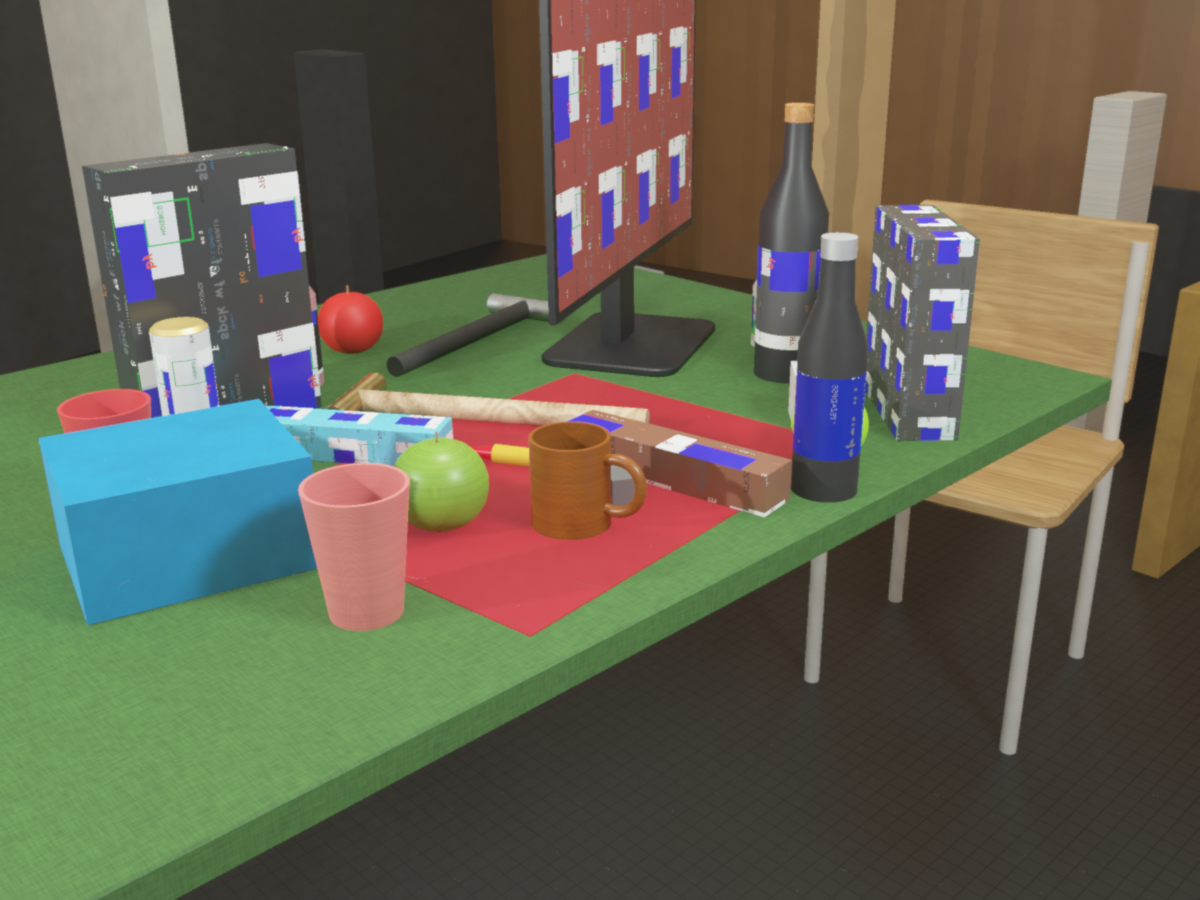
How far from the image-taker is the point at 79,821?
0.689 m

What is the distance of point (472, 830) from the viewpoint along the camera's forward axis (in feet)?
6.336

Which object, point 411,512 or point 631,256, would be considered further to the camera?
point 631,256

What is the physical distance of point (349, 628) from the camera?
0.881m

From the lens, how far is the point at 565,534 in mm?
1008

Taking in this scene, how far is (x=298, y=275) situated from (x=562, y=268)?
0.898ft

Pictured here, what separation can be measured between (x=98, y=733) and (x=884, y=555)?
2.246 m

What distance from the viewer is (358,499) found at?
90.6 cm

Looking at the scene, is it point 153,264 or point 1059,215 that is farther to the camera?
point 1059,215

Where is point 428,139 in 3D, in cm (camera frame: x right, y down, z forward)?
(-76.4, -138.3, 540.5)

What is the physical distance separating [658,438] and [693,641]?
1.404m

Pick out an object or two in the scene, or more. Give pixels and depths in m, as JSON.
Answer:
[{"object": "can", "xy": [183, 365], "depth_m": 1.134}, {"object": "hammer", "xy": [471, 332], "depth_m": 1.506}]

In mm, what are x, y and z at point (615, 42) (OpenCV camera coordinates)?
(17, -441, 1314)

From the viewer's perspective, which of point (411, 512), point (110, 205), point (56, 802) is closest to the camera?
point (56, 802)

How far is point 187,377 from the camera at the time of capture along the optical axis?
113.9cm

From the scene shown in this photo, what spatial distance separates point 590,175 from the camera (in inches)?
50.72

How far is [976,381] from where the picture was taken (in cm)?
137.1

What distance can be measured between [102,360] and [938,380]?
985mm
